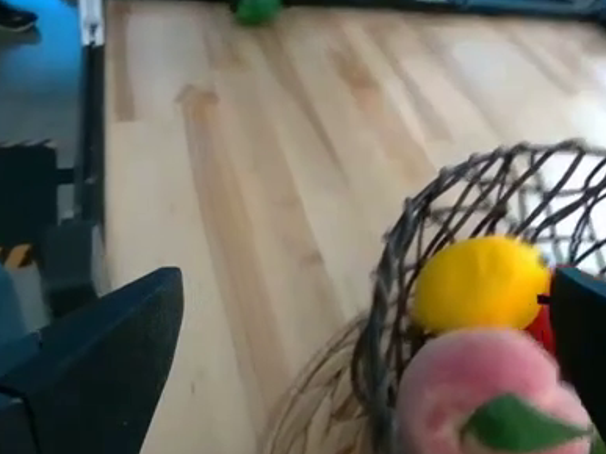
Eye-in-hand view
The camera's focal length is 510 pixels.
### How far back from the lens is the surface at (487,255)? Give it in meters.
0.256 m

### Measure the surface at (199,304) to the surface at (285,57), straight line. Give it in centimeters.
35.6 cm

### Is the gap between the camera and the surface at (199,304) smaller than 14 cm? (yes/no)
no

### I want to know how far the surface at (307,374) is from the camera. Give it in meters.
0.285 m

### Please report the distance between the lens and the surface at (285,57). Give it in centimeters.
57.3 cm

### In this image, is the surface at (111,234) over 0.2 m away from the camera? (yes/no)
yes

